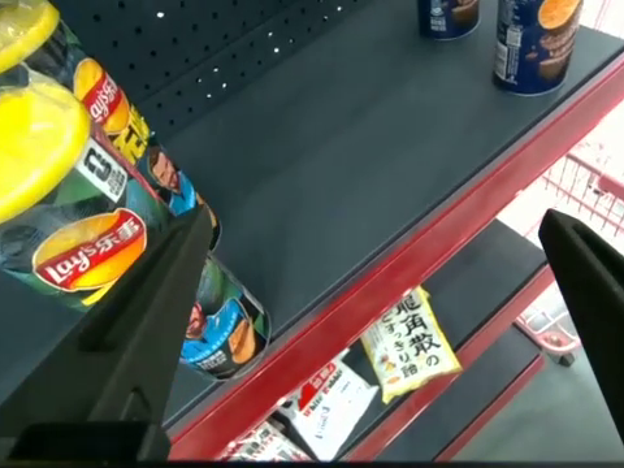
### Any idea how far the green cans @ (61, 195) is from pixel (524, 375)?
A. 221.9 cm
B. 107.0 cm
B

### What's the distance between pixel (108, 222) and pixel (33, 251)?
2.9 cm.

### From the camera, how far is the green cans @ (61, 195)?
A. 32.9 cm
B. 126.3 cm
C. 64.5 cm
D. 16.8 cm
D

